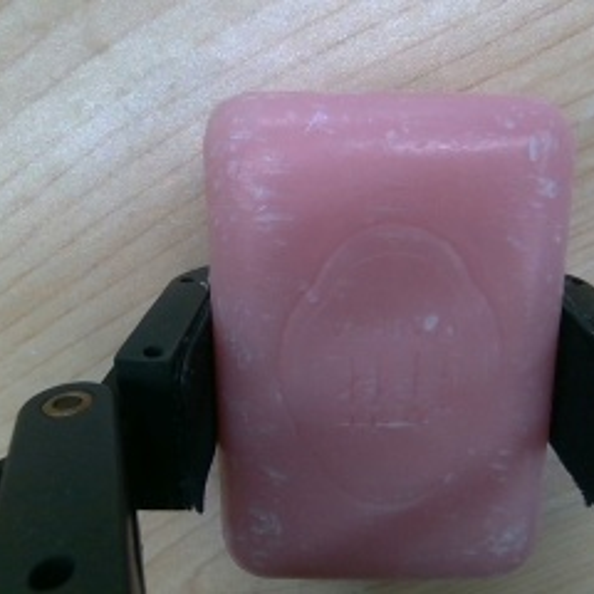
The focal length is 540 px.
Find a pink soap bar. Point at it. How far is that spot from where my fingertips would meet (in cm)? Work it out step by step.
Where the fingertips would meet: pixel (365, 333), depth ≈ 11.4 cm
Pink soap bar: pixel (389, 196), depth ≈ 6.7 cm
Forward = object depth - fingertip depth = 6.7 - 11.4 = -4.7 cm
Right of the fingertips ≈ -0.1 cm
Down from the fingertips ≈ -2.0 cm
Total distance = sqrt(forward^2 + right^2 + down^2) = sqrt((-4.7)^2 + (-0.1)^2 + (-2.0)^2) = 5.1 cm
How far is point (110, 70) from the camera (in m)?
0.096
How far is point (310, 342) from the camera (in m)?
0.070
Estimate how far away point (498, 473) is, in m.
0.076
